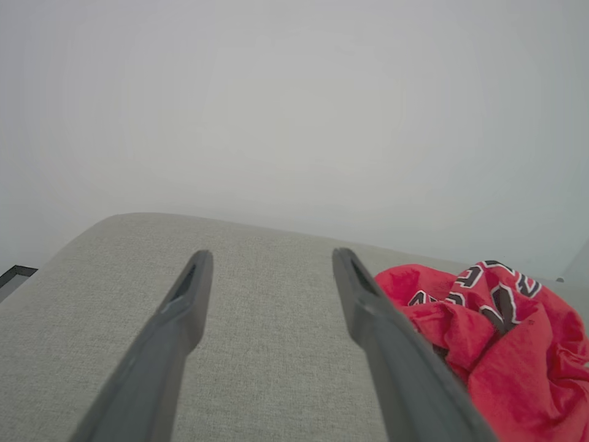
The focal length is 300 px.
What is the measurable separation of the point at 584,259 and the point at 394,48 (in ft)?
2.257

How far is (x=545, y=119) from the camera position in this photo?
57.5cm

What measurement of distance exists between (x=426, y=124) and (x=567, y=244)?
1.542ft

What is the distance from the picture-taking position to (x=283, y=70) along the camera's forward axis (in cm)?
51.6

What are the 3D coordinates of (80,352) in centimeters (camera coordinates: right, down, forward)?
(-19.1, 11.8, 25.6)

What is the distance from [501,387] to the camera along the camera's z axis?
0.256 metres

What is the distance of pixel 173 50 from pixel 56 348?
47.1 cm

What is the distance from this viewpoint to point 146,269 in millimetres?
366

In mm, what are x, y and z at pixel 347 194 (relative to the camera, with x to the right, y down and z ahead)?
(108, -54, 631)

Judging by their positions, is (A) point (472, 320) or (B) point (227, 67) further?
(B) point (227, 67)

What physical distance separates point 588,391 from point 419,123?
0.453 meters

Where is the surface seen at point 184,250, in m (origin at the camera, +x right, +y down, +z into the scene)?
(-0.151, 0.041, 0.410)

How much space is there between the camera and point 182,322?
72 millimetres

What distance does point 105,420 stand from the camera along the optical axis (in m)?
0.049

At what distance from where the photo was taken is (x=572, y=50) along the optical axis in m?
0.522

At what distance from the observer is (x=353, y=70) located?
52.0 centimetres

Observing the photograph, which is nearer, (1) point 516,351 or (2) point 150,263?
(1) point 516,351

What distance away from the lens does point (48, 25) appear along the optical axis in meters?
0.462

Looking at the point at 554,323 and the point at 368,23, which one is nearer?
the point at 554,323

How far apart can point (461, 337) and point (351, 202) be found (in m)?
0.395

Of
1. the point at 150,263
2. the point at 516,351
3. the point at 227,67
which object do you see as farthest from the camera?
the point at 227,67

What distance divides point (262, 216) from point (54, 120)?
448 millimetres

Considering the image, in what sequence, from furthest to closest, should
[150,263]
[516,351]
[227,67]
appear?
[227,67] > [150,263] > [516,351]
